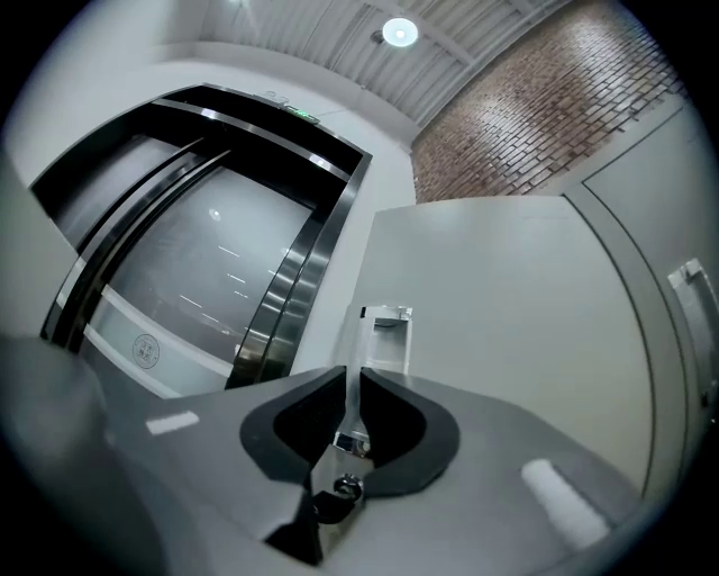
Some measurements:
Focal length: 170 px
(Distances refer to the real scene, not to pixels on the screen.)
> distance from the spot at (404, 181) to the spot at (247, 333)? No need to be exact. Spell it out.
one thousand seven hundred forty-four millimetres
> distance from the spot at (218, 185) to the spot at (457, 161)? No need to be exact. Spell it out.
one thousand six hundred forty-nine millimetres
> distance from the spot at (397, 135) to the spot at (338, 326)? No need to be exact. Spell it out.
three thousand three hundred forty-eight millimetres
